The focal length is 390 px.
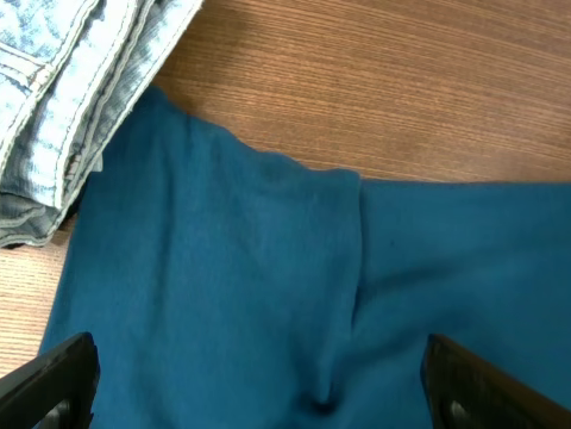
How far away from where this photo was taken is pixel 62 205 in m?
0.166

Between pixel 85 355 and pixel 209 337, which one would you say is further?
pixel 209 337

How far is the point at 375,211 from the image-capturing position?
0.266 metres

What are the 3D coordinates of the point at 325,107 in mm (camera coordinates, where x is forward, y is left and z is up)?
(262, -26, 72)

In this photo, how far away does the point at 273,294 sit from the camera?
24.6 cm

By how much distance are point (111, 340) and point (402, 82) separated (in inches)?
10.05

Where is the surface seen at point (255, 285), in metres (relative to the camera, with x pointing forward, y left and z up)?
(0.244, 0.020, -0.045)

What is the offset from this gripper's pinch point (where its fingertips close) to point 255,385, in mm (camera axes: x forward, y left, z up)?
(146, 13, -73)

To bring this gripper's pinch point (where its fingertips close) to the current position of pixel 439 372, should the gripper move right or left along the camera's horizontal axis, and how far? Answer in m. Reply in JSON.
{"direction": "right", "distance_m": 0.041}

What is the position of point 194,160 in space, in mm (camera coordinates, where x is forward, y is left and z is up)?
(239, 57, 34)

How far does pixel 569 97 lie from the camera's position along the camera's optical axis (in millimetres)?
308

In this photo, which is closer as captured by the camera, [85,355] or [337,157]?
[85,355]

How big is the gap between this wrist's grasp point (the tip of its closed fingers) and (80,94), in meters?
0.131

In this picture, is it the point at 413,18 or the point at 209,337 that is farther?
the point at 413,18

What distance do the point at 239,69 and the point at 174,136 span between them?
0.062 metres

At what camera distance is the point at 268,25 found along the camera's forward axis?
10.07 inches

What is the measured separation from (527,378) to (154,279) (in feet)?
0.893

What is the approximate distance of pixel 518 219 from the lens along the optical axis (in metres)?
0.291

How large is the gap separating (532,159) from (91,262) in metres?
0.317

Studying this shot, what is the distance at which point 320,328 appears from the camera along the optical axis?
0.252m

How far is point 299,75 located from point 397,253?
13.7 cm

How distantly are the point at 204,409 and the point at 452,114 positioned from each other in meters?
0.260

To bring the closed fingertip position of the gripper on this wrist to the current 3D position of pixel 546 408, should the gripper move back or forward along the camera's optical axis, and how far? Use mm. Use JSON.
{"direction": "back", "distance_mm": 32}

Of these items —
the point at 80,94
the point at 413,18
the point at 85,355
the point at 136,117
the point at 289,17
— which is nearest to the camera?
the point at 85,355

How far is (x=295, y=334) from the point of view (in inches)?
9.78

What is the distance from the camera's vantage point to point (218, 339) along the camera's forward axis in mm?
237

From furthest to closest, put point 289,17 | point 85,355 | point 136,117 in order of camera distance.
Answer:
point 289,17, point 136,117, point 85,355
